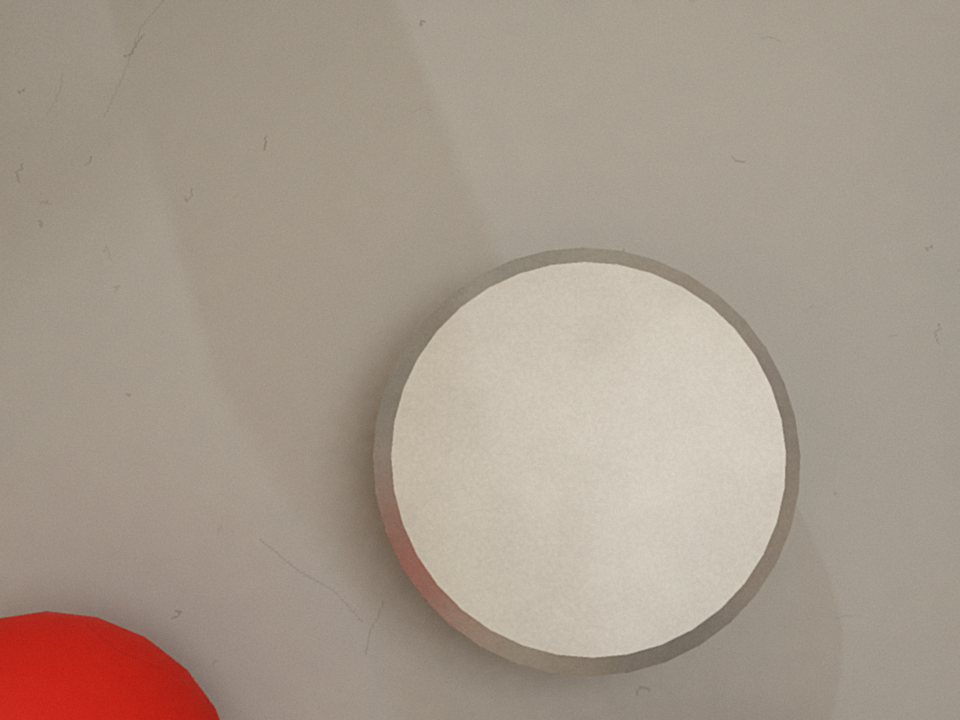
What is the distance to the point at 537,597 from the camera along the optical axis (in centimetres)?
20.7

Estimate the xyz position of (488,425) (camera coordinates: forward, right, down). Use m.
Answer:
(0.212, 0.002, 0.013)

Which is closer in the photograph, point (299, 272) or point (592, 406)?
point (592, 406)

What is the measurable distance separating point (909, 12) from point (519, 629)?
175mm

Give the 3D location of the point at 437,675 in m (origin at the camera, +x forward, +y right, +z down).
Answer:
(0.239, -0.009, 0.070)

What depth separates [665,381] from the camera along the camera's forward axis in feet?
0.700

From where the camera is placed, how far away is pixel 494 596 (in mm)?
207

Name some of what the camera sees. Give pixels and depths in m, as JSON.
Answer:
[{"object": "can", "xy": [586, 461], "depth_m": 0.211}]

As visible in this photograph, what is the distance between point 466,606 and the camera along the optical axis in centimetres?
20.7

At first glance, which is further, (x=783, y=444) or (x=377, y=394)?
(x=377, y=394)

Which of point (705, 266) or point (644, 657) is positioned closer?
point (644, 657)

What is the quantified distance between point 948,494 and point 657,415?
0.264ft

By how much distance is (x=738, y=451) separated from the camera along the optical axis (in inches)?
8.32

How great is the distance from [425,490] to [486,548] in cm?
1.6

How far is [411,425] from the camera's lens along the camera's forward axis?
8.35 inches

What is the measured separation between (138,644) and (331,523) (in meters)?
0.053

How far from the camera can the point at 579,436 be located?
21.2 cm

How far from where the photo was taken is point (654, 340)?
214 millimetres
